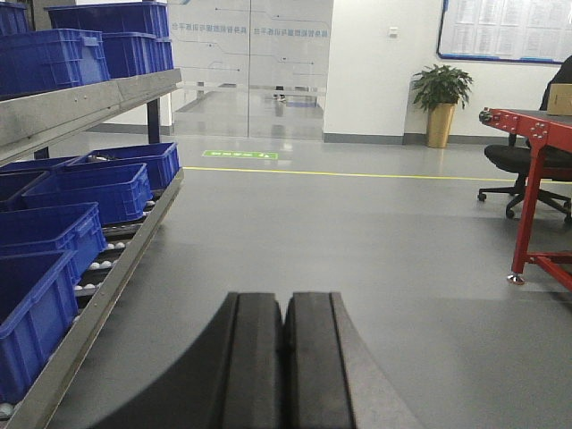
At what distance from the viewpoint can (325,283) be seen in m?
2.040

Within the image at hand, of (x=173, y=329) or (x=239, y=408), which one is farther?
(x=173, y=329)

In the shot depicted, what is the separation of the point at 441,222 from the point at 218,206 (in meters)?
1.475

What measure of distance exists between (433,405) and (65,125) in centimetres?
131.8

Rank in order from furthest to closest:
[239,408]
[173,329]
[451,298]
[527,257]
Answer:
[527,257]
[451,298]
[173,329]
[239,408]

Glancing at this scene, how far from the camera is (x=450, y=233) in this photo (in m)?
2.684

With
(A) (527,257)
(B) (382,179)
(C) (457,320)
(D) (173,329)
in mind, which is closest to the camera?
(D) (173,329)

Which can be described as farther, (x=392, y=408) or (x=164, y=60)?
(x=164, y=60)

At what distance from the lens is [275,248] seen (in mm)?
2370

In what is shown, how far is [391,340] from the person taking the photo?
166.7 centimetres

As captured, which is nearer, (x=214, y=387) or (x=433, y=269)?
(x=214, y=387)

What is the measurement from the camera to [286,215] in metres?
2.859

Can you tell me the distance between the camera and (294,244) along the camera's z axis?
8.019 ft

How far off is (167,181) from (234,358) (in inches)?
85.20

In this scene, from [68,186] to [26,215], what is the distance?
545 millimetres

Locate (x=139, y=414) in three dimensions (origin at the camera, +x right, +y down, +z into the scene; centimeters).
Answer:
(-2.2, 3.6, 7.2)

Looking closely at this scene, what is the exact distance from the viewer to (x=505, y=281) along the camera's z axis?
2.147 metres

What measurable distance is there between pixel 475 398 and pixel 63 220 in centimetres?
147.7

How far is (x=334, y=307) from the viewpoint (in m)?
0.109

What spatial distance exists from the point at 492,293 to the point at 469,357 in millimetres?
537

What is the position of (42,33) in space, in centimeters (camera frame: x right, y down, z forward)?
(-57.2, -39.3, 107.5)

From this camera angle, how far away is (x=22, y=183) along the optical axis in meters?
1.939

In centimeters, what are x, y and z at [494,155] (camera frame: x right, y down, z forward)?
(156.1, -28.5, 317.6)
